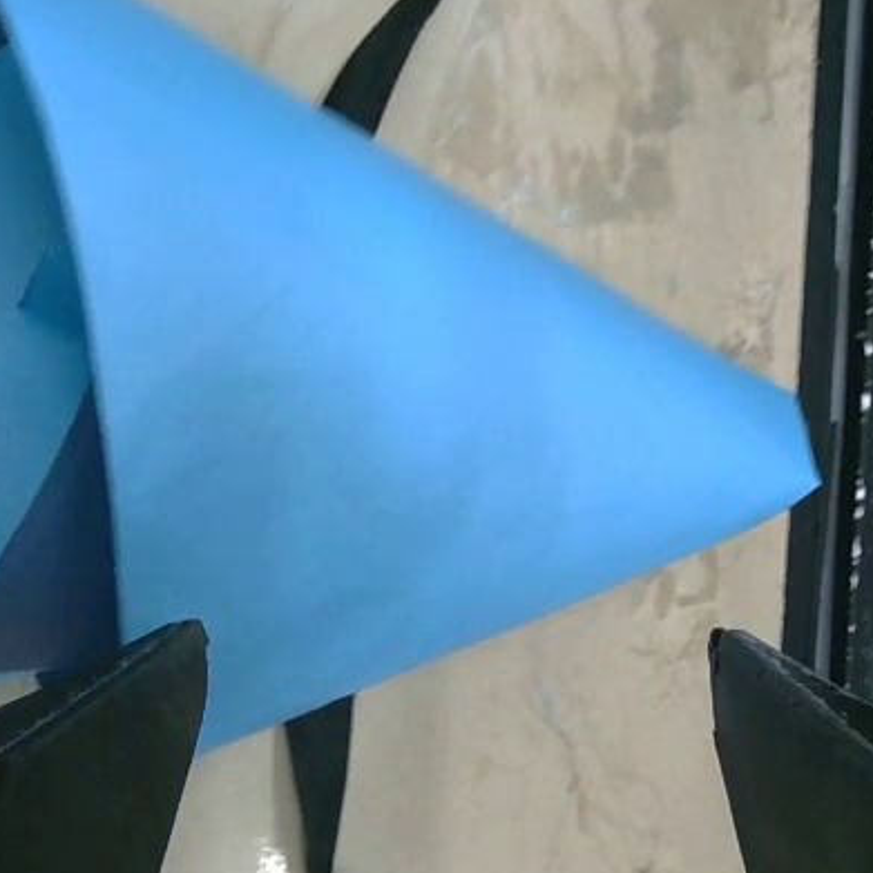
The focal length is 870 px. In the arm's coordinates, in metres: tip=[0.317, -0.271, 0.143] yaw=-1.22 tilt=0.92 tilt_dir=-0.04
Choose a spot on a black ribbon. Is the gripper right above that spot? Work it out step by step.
Black ribbon: at (362, 88)
Spot straight below the gripper: (345, 604)
Offset right in the picture ≈ 0.025 m
Offset up in the picture ≈ 0.152 m
Picture right, in the arm's axes = (cos(yaw), sin(yaw)) = (cos(-1.22), sin(-1.22)) = (0.344, -0.939)
Picture up, in the arm's axes = (-sin(yaw), cos(yaw)) = (0.939, 0.344)
Move = offset right × picture right + offset up × picture up = 0.025 × (0.344, -0.939) + 0.152 × (0.939, 0.344) = (0.151, 0.029) m
Goal = tip + move = (0.317, -0.271) + (0.151, 0.029) = (0.468, -0.242) m
Length of the move = √(0.151² + 0.029²) = 0.154 m
Lined up (within 0.02 m)? 0.154 ≥ 0.02, so no
